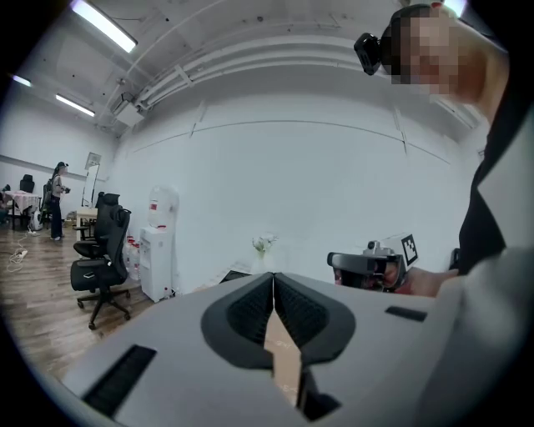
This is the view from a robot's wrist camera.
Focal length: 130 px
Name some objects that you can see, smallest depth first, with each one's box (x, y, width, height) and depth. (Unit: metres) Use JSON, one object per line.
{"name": "white flower vase", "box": [250, 251, 25, 23], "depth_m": 0.838}
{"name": "white water dispenser", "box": [139, 186, 40, 116], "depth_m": 1.079}

